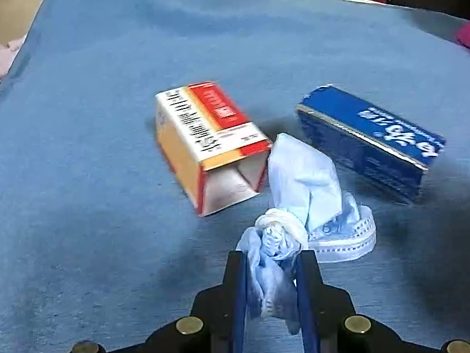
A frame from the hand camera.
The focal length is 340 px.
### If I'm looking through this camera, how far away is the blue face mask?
about 13.1 cm

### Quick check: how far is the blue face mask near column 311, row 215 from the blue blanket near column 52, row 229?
about 17.3 cm

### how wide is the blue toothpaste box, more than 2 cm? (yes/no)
yes

